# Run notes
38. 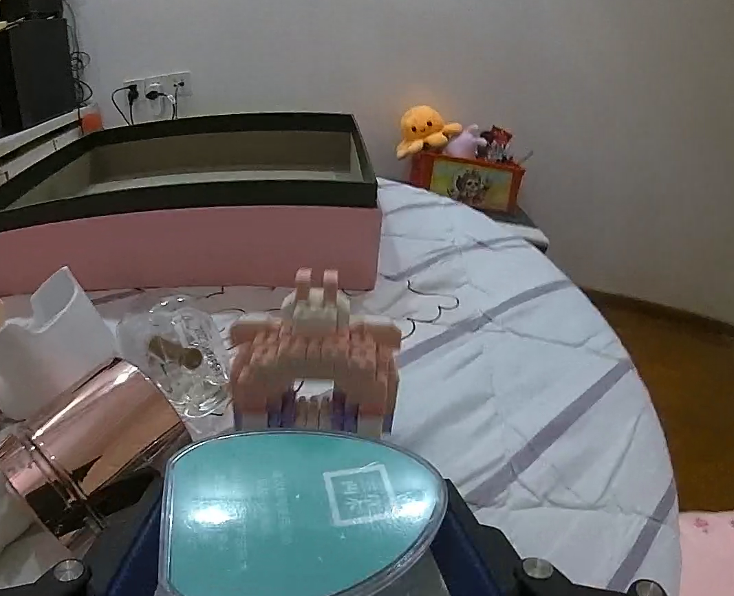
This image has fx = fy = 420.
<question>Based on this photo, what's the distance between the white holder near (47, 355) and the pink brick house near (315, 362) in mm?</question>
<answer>90 mm.</answer>
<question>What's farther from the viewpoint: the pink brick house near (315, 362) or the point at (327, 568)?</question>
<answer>The pink brick house near (315, 362).</answer>
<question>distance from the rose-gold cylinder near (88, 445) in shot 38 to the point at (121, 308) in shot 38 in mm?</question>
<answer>123 mm.</answer>
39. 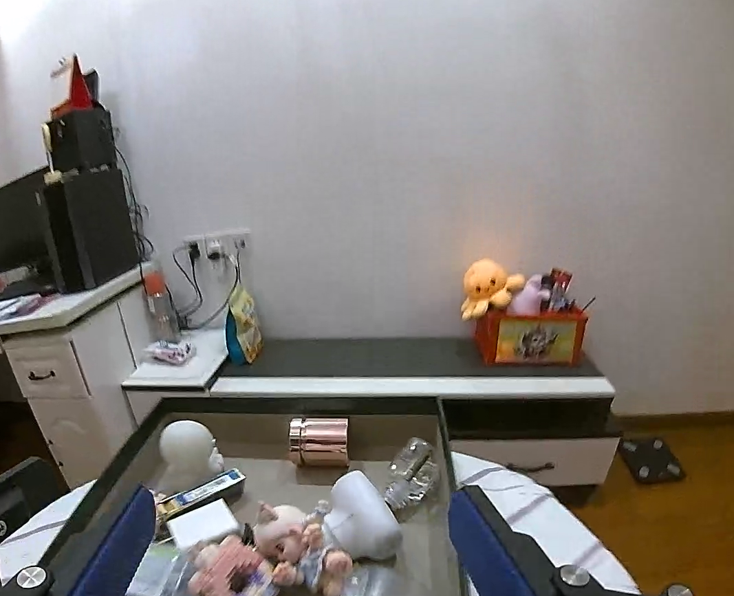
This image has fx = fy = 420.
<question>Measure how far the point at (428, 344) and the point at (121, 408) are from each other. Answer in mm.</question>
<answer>967 mm.</answer>
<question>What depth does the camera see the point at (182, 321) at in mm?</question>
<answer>1399 mm.</answer>
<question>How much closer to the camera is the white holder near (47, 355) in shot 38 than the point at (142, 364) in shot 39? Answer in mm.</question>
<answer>1081 mm.</answer>
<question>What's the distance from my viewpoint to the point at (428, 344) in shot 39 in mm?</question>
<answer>1325 mm.</answer>
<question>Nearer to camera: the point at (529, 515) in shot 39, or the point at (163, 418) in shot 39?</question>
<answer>The point at (529, 515) in shot 39.</answer>
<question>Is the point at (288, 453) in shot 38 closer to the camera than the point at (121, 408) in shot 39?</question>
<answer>Yes.</answer>
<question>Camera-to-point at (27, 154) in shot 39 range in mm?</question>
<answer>1237 mm.</answer>
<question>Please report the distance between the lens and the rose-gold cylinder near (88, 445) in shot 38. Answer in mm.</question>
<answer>85 mm.</answer>
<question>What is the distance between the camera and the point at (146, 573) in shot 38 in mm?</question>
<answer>66 mm.</answer>
